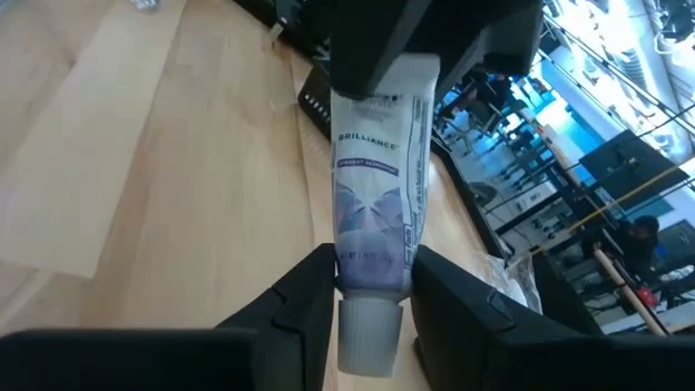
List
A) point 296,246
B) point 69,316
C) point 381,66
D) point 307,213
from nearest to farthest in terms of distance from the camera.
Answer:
point 381,66 → point 69,316 → point 296,246 → point 307,213

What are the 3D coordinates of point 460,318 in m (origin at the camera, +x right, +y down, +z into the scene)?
(0.021, 0.023, 0.067)

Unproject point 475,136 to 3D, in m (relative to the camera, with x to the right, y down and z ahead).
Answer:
(1.359, -0.628, 3.859)

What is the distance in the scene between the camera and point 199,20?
0.364 m

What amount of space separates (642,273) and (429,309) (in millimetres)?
3149

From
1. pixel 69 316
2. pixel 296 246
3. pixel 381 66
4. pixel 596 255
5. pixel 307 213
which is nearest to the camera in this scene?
pixel 381 66

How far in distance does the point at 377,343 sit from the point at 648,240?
3.174 metres

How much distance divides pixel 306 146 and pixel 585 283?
272.0cm

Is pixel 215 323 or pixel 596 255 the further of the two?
pixel 596 255

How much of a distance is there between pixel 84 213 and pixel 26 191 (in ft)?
0.077

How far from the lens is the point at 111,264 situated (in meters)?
0.166

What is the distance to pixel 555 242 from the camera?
264.9 centimetres

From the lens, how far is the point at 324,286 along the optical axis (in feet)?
0.267

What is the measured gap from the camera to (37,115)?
0.182 metres

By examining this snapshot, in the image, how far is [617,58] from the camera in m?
3.833

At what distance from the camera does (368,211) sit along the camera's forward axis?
0.318 feet

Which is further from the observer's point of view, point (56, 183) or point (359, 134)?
point (56, 183)

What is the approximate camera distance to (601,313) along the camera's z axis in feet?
7.664

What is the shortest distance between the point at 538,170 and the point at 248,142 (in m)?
3.686

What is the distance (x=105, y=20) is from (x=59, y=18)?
3.4 cm

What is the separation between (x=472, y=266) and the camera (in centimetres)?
50.1

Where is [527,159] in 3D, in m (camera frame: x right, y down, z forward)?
(1.768, -0.349, 3.554)

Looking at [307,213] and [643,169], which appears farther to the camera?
[643,169]
